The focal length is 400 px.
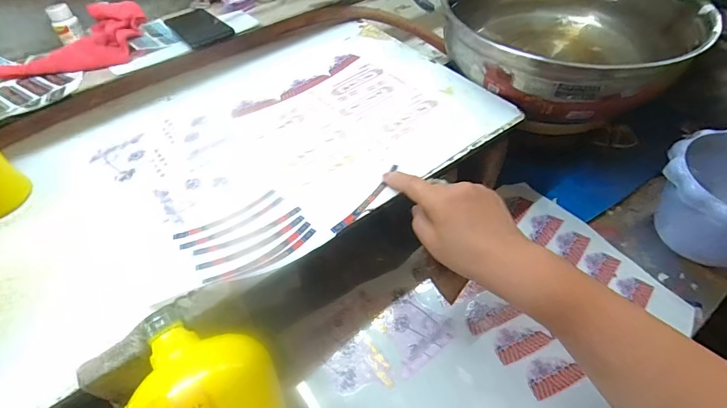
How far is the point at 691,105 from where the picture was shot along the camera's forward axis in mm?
633

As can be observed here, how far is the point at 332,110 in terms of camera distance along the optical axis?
512 mm

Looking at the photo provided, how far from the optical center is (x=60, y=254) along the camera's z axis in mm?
394

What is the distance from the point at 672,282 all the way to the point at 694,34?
0.331 meters

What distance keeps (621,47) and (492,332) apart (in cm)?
49.4

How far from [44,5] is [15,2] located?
0.115 ft

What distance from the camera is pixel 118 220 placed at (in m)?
0.418

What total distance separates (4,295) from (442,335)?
0.436 meters

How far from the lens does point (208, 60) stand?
601mm

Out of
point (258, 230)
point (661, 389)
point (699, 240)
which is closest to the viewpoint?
point (661, 389)

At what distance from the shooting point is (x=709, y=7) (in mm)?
498

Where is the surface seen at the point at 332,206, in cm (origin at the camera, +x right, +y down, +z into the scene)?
(-3.1, 0.2, 40.2)

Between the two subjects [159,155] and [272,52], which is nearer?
[159,155]

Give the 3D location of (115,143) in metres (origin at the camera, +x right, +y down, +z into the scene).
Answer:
(-0.318, -0.078, 0.507)

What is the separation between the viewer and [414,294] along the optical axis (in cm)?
48.1

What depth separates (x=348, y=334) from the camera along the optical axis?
1.493ft

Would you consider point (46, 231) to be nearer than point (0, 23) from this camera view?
Yes

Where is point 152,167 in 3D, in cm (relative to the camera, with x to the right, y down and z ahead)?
(-25.1, -4.3, 47.0)

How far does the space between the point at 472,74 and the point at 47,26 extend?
69.4 centimetres

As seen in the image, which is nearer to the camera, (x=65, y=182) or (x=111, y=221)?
(x=111, y=221)

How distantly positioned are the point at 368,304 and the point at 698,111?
610 millimetres

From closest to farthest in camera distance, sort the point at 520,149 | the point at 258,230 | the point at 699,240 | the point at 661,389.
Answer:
the point at 661,389 < the point at 258,230 < the point at 699,240 < the point at 520,149

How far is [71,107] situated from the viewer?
552mm
